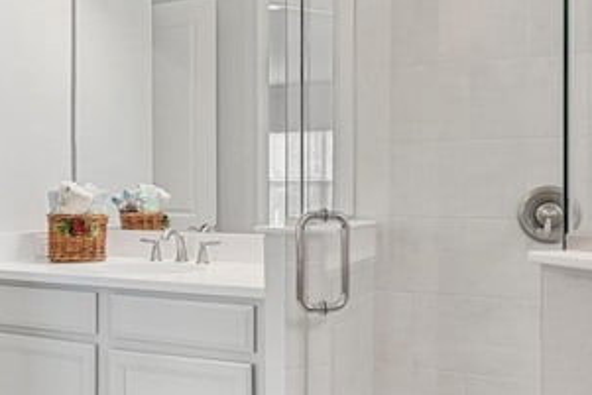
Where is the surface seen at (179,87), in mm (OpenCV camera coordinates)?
(-439, -413, 2271)

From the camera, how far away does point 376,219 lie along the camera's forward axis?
1.72 meters

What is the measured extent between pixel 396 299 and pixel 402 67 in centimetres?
65

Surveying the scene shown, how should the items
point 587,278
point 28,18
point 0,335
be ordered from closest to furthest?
point 587,278
point 0,335
point 28,18

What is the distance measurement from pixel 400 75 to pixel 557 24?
407mm

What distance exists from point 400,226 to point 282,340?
48 centimetres

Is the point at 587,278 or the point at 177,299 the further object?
the point at 177,299

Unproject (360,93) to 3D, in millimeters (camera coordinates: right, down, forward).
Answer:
(174, -287, 1703)

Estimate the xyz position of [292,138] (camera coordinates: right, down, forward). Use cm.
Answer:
(-2, -17, 177)

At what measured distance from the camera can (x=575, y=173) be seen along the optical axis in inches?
39.8

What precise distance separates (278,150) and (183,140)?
0.40 meters

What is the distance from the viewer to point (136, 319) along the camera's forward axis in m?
1.75

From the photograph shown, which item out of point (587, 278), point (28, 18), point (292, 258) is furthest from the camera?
point (28, 18)

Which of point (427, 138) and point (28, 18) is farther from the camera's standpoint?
point (28, 18)

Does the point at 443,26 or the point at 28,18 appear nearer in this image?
the point at 443,26

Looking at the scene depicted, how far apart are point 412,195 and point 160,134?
104cm

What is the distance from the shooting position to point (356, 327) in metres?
1.66

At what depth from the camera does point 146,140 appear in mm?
2337

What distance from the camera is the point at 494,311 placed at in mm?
1695

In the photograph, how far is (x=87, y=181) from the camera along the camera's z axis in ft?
8.03

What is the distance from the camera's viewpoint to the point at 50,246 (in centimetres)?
213

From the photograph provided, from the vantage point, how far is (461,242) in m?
1.72

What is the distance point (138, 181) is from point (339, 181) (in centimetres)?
102
